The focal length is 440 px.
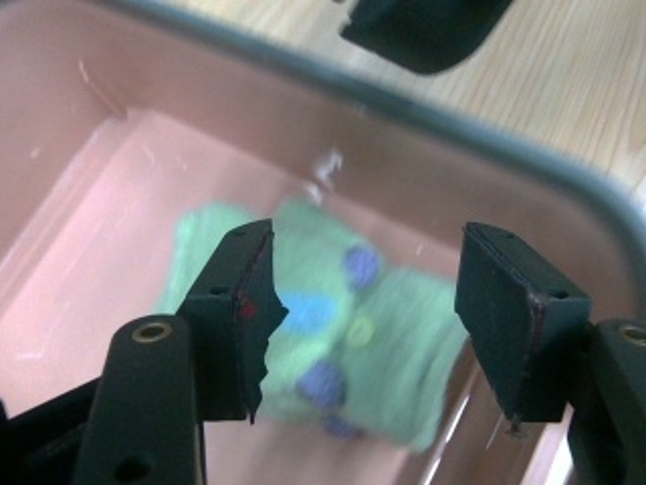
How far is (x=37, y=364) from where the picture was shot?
0.212m

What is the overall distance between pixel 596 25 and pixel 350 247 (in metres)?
0.181

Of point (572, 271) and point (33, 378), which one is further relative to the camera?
point (33, 378)

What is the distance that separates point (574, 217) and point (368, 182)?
78 mm

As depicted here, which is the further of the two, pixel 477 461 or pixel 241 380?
pixel 477 461

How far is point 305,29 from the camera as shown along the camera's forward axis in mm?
248

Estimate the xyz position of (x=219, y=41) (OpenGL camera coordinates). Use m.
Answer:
(-0.036, 0.069, -0.150)

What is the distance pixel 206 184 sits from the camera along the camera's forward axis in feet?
0.743

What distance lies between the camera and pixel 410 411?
137mm

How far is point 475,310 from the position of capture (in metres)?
0.094

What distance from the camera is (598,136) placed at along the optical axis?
0.670 feet

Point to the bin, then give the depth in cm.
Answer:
[505, 142], 11.9 cm

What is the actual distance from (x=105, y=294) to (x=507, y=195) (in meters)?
0.190

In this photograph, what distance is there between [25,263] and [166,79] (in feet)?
0.407

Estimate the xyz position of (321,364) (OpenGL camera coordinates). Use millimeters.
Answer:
(0, -42, -149)

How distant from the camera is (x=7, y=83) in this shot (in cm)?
19.6

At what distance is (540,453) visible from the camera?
0.122m

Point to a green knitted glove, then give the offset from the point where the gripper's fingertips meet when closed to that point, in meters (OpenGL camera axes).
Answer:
[374, 334], offset (0.007, -0.025, -0.038)

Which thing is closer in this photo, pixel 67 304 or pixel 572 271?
pixel 572 271
